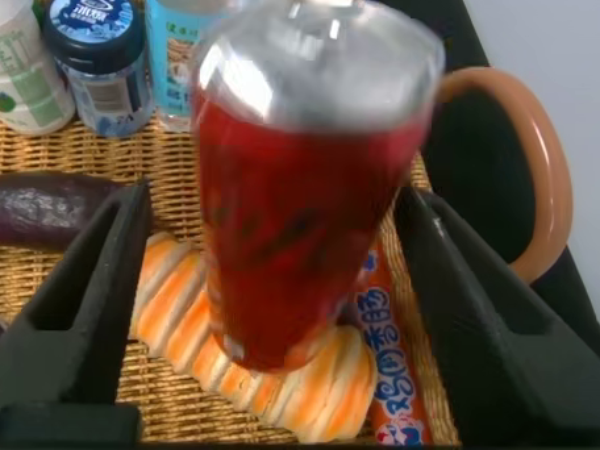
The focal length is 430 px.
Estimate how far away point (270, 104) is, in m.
0.08
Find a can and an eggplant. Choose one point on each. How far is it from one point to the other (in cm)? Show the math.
Can: at (94, 30), depth ~ 21.2 cm
Eggplant: at (26, 208), depth ~ 22.3 cm
Offset across the image ~ 9.6 cm
Depth offset = 22.3 - 21.2 = 1.1 cm
Straight-line distance = sqrt(offset across the image**2 + depth offset**2) = sqrt(9.6**2 + 1.1**2) = 9.7 cm
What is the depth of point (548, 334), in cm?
8.0
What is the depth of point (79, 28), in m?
0.21
